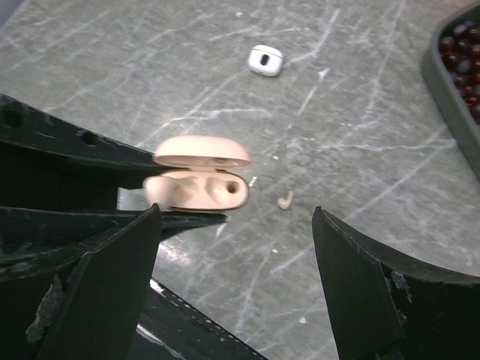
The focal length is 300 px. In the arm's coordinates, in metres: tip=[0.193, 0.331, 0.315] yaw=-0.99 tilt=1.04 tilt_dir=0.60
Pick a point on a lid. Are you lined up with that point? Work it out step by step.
Lid: pixel (184, 150)
Where the gripper would land if lowered straight down: (250, 223)
Error right in the image ≈ -0.025 m
Error up in the image ≈ 0.032 m
Image right, in the arm's axes = (cos(yaw), sin(yaw)) = (cos(-0.99), sin(-0.99)) = (0.549, -0.836)
Image up, in the arm's axes = (-sin(yaw), cos(yaw)) = (0.836, 0.549)
Move = error right × image right + error up × image up = -0.025 × (0.549, -0.836) + 0.032 × (0.836, 0.549) = (0.013, 0.038) m
Goal = tip + move = (0.193, 0.331) + (0.013, 0.038) = (0.206, 0.369) m
Distance to move = √(0.013² + 0.038²) = 0.040 m
Lined up (within 0.02 m)? 0.040 ≥ 0.02, so no
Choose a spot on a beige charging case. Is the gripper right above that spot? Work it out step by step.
Beige charging case: pixel (202, 185)
Where the gripper would land if lowered straight down: (250, 223)
Error right in the image ≈ -0.019 m
Error up in the image ≈ 0.017 m
Image right, in the arm's axes = (cos(yaw), sin(yaw)) = (cos(-0.99), sin(-0.99)) = (0.549, -0.836)
Image up, in the arm's axes = (-sin(yaw), cos(yaw)) = (0.836, 0.549)
Move = error right × image right + error up × image up = -0.019 × (0.549, -0.836) + 0.017 × (0.836, 0.549) = (0.004, 0.025) m
Goal = tip + move = (0.193, 0.331) + (0.004, 0.025) = (0.197, 0.356) m
Distance to move = √(0.004² + 0.025²) = 0.025 m
Lined up (within 0.02 m)? 0.025 ≥ 0.02, so no
